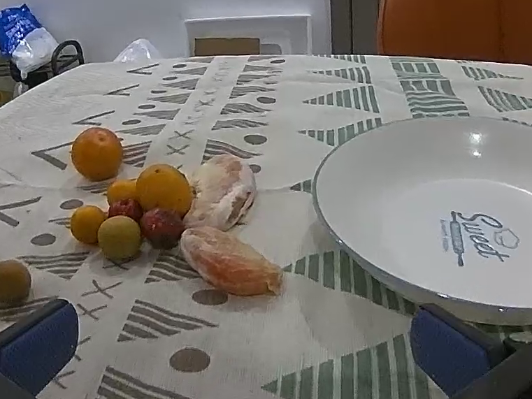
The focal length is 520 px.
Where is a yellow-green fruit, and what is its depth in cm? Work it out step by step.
Position in the image: (120, 235)
Edge pixels: (119, 216), (119, 261)
Size in pixels = 261 - 216 = 45 px
Physical size ≈ 2.7 cm
Depth = focal length * physical size / size in pixels = 520 * 2.7 / 45 = 31.2 cm
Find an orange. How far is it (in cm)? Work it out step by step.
Position in the image: (96, 149)
Edge pixels: (96, 127), (96, 181)
Size in pixels = 181 - 127 = 54 px
Physical size ≈ 4.2 cm
Depth = focal length * physical size / size in pixels = 520 * 4.2 / 54 = 40.4 cm
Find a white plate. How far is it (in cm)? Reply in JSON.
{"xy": [500, 221], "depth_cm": 29.9}
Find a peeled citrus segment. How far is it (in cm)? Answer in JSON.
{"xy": [233, 266], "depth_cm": 27.0}
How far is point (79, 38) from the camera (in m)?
2.01
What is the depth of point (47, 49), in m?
1.92
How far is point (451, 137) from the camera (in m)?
0.35
